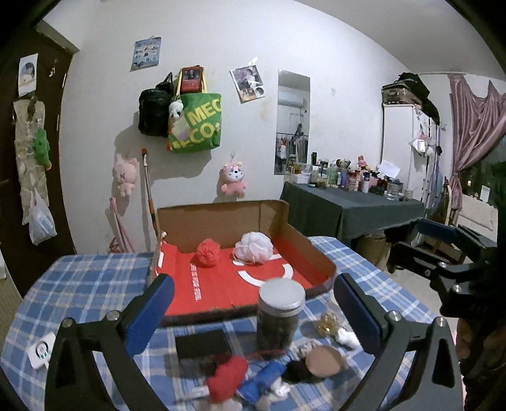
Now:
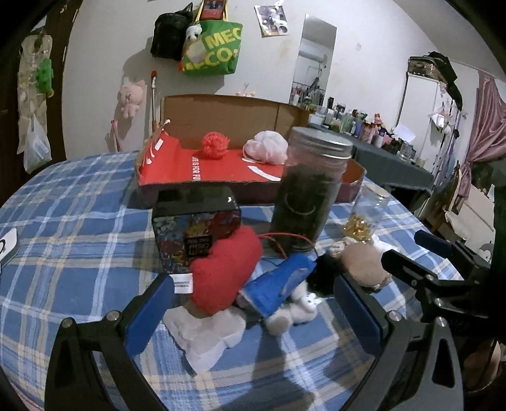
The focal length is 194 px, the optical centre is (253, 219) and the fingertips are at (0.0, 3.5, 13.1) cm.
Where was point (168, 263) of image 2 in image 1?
[190, 375]
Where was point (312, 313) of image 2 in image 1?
[283, 397]
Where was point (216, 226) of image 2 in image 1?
[217, 358]
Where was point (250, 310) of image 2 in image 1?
[244, 399]
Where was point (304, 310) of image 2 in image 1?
[277, 397]
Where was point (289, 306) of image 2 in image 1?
[268, 394]
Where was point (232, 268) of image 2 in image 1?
[230, 382]
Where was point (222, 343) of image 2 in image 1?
out of view
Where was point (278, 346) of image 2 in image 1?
out of view
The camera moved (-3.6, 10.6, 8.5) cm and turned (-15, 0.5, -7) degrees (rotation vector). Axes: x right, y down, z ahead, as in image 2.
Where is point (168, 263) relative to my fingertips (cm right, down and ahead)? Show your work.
In image 1: (190, 375)
Lens distortion: too large to triangulate
Depth by eye ≈ 15.2 cm
Right of the camera ≈ -7.3 cm
Down from the camera ≈ 3.8 cm
From the fingertips = (right, down, depth) − fingertips = (-7.3, 3.8, 15.2) − (0.0, 3.5, 13.1) = (-7.3, 0.3, 2.1) cm
If I closed now, would that point be between the fingertips? no
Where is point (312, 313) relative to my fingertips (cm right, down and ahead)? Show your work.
In image 1: (283, 397)
Lens distortion: too large to triangulate
Depth by eye ≈ 13.7 cm
Right of the camera ≈ 4.7 cm
Down from the camera ≈ 7.5 cm
From the fingertips = (right, down, depth) − fingertips = (4.7, 7.5, 13.7) − (0.0, 3.5, 13.1) = (4.7, 4.0, 0.6) cm
If I closed now, would that point be between the fingertips? no
